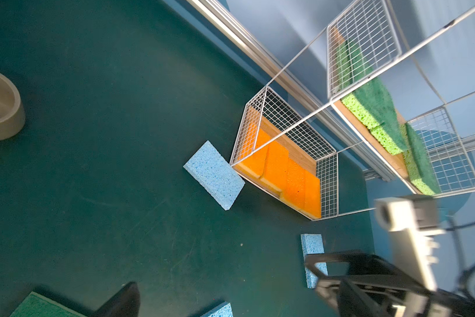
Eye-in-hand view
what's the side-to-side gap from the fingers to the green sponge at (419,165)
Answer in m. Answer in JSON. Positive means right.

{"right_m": 0.296}

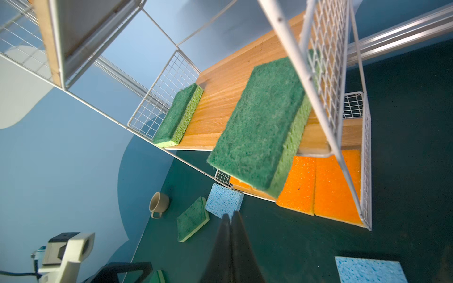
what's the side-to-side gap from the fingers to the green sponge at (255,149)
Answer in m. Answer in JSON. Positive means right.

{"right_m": 0.021}

